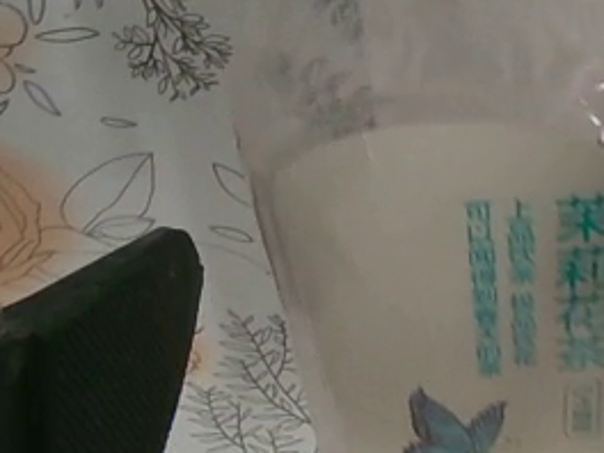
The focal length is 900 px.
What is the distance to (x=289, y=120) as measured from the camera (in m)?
0.100

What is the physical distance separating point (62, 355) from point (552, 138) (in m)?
0.057

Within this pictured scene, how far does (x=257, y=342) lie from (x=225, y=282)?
21mm

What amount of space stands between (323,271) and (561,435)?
1.68 inches

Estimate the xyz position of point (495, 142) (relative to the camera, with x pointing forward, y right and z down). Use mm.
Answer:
(90, 20, -8)

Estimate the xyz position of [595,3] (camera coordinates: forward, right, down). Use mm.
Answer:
(88, 30, -23)

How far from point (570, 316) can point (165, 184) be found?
93 millimetres

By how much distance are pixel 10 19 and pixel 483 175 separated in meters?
0.091

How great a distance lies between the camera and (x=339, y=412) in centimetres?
13.0

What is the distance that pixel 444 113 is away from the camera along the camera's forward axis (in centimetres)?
9.0

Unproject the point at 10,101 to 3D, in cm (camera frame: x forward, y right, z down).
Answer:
(16.2, -4.9, -2.2)

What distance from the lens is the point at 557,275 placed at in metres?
0.101

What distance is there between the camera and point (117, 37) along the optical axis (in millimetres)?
152

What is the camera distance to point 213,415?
9.18 inches

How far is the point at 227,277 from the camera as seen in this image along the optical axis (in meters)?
0.195

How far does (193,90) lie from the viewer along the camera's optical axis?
0.160m

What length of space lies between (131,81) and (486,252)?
3.22 inches

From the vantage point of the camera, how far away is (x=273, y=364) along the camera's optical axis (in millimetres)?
218
